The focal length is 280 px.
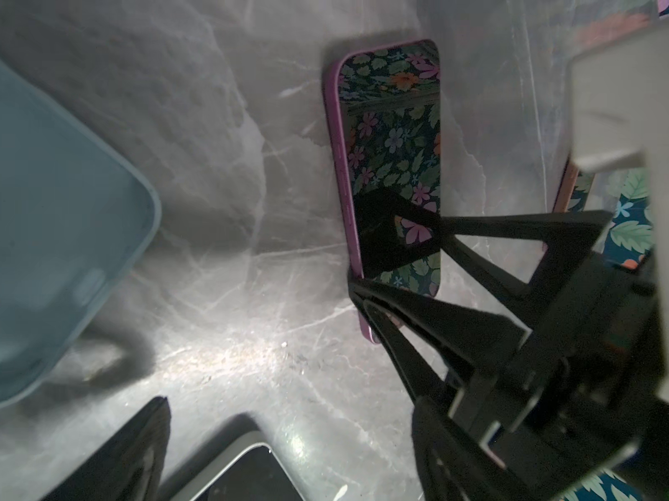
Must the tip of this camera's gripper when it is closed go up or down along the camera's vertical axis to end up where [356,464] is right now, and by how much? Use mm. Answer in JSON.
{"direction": "down", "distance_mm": 93}

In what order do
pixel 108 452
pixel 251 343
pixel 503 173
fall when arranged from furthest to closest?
pixel 503 173, pixel 251 343, pixel 108 452

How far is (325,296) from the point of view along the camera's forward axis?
0.148 metres

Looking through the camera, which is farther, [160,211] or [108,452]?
[160,211]

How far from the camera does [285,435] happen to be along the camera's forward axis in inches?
5.89

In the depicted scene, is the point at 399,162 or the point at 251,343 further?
the point at 399,162

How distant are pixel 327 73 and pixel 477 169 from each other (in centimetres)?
15.2

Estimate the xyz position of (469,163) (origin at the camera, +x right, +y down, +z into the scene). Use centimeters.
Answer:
(9.4, -5.8, 21.7)

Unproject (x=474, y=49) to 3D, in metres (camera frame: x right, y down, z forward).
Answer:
(0.085, -0.117, 0.191)

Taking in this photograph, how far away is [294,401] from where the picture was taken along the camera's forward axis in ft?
0.489

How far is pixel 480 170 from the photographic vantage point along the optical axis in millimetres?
231

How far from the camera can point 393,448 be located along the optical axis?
23.6cm

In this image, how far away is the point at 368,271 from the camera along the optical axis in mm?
154

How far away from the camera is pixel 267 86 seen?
0.104 m

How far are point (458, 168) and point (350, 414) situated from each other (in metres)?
0.173

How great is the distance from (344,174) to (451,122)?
0.100 meters

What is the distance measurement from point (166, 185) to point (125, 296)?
38 mm

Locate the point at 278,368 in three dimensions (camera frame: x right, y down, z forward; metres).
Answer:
(-0.029, 0.055, 0.136)

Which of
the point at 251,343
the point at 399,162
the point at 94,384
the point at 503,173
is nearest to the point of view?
the point at 94,384

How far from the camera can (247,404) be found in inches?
5.03

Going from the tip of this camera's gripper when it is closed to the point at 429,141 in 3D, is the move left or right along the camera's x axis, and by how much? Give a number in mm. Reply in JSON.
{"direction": "right", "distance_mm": 64}

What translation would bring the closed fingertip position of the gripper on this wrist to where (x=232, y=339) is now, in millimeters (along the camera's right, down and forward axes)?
(-30, -16, 23)

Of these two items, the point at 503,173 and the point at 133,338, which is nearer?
the point at 133,338

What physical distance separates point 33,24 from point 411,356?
0.160 metres

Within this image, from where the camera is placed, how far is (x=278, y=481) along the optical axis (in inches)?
5.58

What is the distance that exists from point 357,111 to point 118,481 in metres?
0.139

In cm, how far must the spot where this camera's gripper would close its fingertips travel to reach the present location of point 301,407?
6.8
